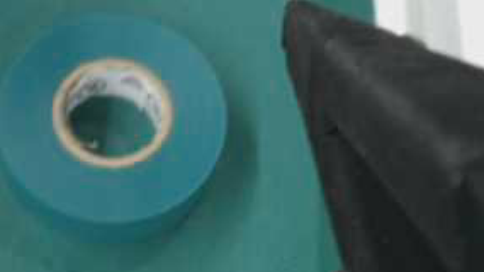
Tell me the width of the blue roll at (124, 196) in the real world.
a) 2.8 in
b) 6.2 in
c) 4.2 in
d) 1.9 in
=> a
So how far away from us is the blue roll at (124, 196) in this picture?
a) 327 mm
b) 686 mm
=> a
